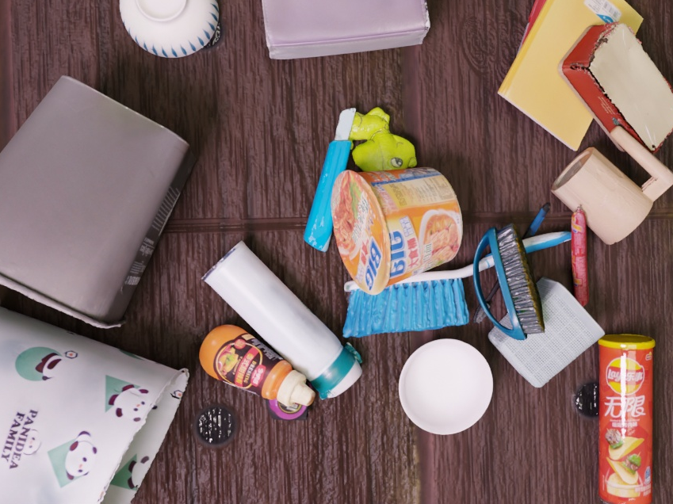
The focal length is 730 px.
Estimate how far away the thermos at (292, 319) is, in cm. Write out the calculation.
Opposite edges: (222, 257), (351, 386)
Actual size across the line of sight ≈ 22.6 cm
Size in the image = √((351 − 222)² + (386 − 257)²) = 182 px
Distance = focal length × actual size / size in the image = 730 × 22.6 / 182 = 90.6 cm
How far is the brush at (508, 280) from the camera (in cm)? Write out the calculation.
Opposite edges: (490, 228), (523, 339)
Actual size across the line of sight ≈ 14.2 cm
Size in the image = √((523 − 490)² + (339 − 228)²) = 116 px
Distance = focal length × actual size / size in the image = 730 × 14.2 / 116 = 89.4 cm
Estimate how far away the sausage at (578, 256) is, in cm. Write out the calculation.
Opposite edges: (578, 208), (581, 305)
Actual size across the line of sight ≈ 12.8 cm
Size in the image = √((581 − 578)² + (305 − 208)²) = 97 px
Distance = focal length × actual size / size in the image = 730 × 12.8 / 97 = 96.3 cm
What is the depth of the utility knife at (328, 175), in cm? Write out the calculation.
Opposite edges: (347, 108), (314, 248)
Actual size across the line of sight ≈ 18.2 cm
Size in the image = √((347 − 314)² + (248 − 108)²) = 144 px
Distance = focal length × actual size / size in the image = 730 × 18.2 / 144 = 92.3 cm
